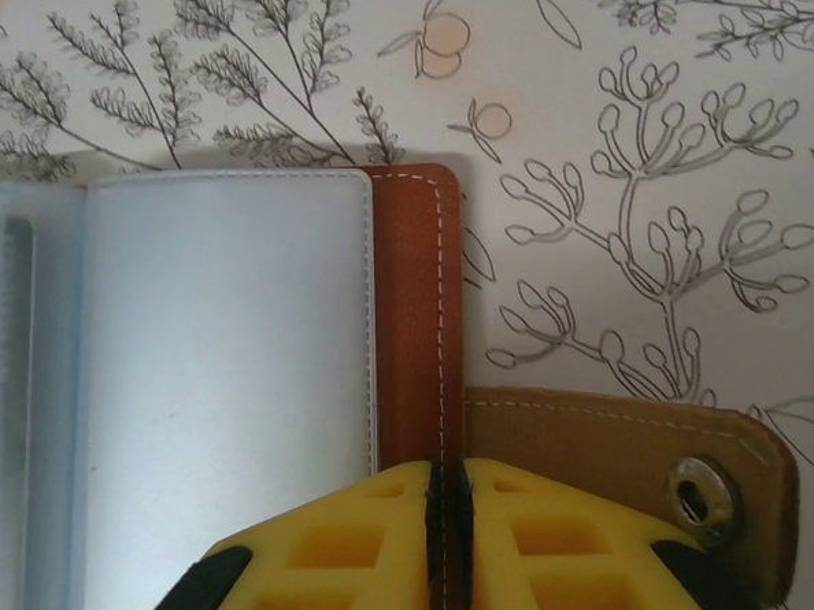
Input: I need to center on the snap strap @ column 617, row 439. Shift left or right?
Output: right
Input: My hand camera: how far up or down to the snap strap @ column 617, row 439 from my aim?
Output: up: 1.6 cm
